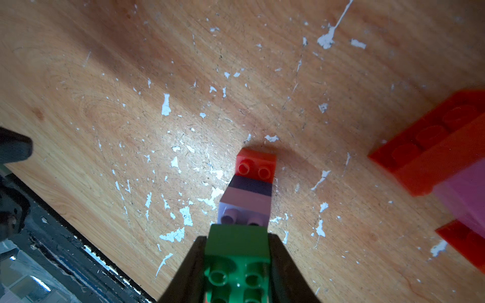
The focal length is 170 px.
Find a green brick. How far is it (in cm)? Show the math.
Location: (236, 255)
Opposite edges: (204, 263), (270, 263)
Span in the image = 270 − 204 = 66 px
Real span ≈ 2.8 cm
Depth = focal length × real span / span in the image = 170 × 2.8 / 66 = 7.2 cm
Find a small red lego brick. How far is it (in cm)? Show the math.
Location: (255, 163)
Opposite edges: (236, 161), (275, 169)
Span in the image = √((275 − 236)² + (169 − 161)²) = 40 px
Real span ≈ 3.1 cm
Depth = focal length × real span / span in the image = 170 × 3.1 / 40 = 13.2 cm
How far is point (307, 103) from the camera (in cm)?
13.2
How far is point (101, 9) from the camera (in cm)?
15.3
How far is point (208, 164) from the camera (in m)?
0.166
